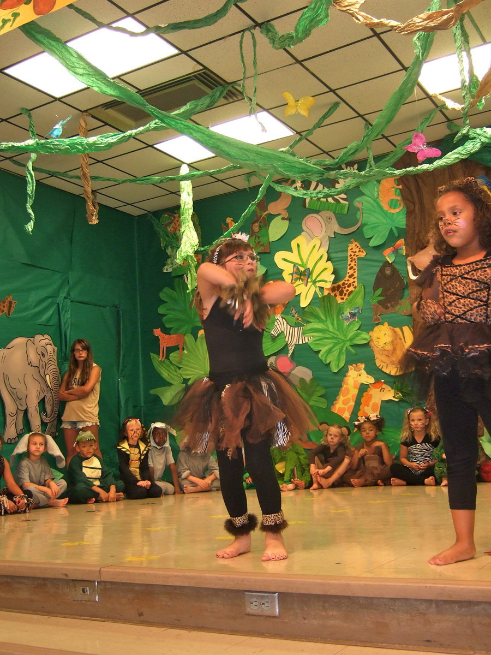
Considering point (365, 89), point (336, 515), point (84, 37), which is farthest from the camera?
point (365, 89)

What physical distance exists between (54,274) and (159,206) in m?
1.46

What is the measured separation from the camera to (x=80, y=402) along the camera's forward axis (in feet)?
19.4

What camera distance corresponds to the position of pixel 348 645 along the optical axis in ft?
5.43

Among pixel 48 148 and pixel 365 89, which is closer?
pixel 48 148

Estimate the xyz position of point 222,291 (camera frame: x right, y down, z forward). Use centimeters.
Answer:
(-8, -13, 230)

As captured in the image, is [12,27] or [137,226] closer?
[12,27]

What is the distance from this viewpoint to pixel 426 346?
1948 millimetres

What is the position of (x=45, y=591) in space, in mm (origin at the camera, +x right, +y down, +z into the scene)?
(-693, 916, 2207)

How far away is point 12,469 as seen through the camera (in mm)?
5449

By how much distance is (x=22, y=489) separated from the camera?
5070 mm

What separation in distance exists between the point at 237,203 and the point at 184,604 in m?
5.20

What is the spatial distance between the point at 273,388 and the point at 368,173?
1.63 metres

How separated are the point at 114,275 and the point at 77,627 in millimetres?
5213

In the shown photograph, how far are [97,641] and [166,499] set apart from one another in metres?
3.57

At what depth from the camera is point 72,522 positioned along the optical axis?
12.7 ft

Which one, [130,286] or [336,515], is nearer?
[336,515]

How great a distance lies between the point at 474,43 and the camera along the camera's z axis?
4336 mm

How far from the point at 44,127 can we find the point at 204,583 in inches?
166

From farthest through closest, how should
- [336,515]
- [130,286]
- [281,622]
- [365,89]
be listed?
[130,286] > [365,89] > [336,515] > [281,622]

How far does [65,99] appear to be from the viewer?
4.66 metres

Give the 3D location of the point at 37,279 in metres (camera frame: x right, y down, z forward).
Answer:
(-1.97, -0.45, 6.01)

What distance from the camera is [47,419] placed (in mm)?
5828
